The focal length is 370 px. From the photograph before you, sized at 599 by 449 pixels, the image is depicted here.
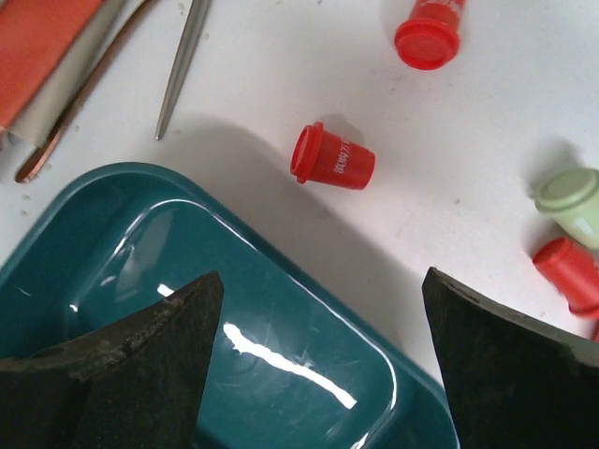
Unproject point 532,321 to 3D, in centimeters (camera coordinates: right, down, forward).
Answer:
(5.4, 2.2, 8.5)

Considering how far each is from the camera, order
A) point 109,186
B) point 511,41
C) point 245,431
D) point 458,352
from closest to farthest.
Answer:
point 458,352 < point 109,186 < point 511,41 < point 245,431

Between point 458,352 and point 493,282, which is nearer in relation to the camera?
point 458,352

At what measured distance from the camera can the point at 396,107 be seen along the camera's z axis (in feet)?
0.746

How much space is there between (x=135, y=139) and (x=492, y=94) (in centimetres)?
22.7

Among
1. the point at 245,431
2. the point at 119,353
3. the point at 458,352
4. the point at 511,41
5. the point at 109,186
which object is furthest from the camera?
the point at 245,431

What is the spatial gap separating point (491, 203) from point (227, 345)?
194mm

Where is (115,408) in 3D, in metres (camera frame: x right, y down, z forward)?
(-0.035, 0.035, 0.070)

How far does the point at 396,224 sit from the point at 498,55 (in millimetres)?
120

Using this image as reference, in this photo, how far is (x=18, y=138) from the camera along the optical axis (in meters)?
0.236

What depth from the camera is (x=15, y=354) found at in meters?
0.205

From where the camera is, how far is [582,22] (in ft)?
0.719

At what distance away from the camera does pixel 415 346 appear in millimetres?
241

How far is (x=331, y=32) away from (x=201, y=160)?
0.114 metres

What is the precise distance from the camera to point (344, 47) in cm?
22.5

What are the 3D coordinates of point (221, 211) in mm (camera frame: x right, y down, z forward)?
(-37, -7, 174)

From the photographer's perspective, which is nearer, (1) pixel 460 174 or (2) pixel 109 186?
(2) pixel 109 186

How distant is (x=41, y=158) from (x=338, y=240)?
7.89 inches

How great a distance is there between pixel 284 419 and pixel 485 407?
0.606 feet

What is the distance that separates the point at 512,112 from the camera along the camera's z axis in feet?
0.739

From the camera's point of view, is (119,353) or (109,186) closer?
(119,353)

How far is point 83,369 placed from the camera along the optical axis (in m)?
0.062

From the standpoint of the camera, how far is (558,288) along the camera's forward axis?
0.219m
